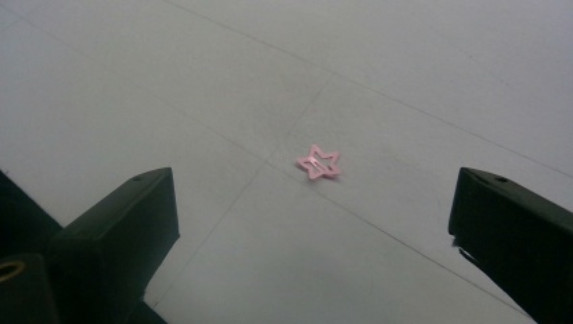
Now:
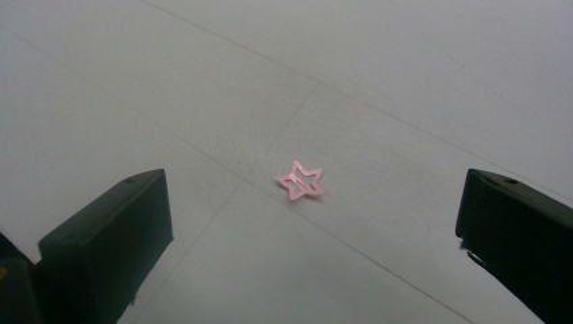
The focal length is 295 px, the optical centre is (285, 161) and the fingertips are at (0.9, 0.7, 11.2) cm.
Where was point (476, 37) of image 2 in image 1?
[482, 29]
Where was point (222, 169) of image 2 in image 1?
[244, 153]
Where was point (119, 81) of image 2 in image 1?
[146, 75]
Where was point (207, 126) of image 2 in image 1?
[230, 114]
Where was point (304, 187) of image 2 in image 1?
[321, 168]
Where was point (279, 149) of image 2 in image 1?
[297, 134]
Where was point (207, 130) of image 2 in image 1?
[230, 117]
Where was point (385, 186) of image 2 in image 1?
[398, 167]
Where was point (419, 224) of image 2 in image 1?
[431, 202]
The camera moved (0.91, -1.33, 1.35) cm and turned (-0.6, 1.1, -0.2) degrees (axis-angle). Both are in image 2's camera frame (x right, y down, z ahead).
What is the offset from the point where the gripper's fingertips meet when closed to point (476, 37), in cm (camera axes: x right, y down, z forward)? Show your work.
In image 1: (482, 29)
Lens distortion: small
Corrected for the turn = (482, 29) rotated by (0.6, -1.1, 0.2) degrees = (475, 28)
Disparity in y = 28 - 37 = -9 px, too small to triangulate
Depth ≈ 23.4 cm
Right of the camera ≈ 15.3 cm
Down from the camera ≈ -10.0 cm
Offset = (right, down, depth) - fingertips = (15.3, -10.0, 23.4) - (0.9, 0.7, 11.2) = (14.4, -10.7, 12.2) cm
Between the fingers? no
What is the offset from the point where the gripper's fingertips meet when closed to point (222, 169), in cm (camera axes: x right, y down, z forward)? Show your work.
In image 1: (244, 153)
Lens distortion: small
Corrected for the turn = (244, 153) rotated by (0.6, -1.1, 0.2) degrees = (238, 150)
Disparity in y = 150 - 169 = -19 px
Pixels from centre = 150 - 161 = -11 px
Depth = (focal length × move down - pixels from centre × move ahead) / disparity = (295 × (-1.33) - (-11) × 1.35) / (-19) = (-392.35 - (-14.85)) / (-19) = -377.5 / (-19) = 19.9 cm
Right of the camera = (x - centre x) × depth / focal length = (222 - 285) × 19.9 / 295 = -4.2 cm
Down from the camera = (y - centre y) × depth / focal length = (169 - 161) × 19.9 / 295 = 0.5 cm
Offset = (right, down, depth) - fingertips = (-4.2, 0.5, 19.9) - (0.9, 0.7, 11.2) = (-5.1, -0.2, 8.7) cm
Between the fingers? no
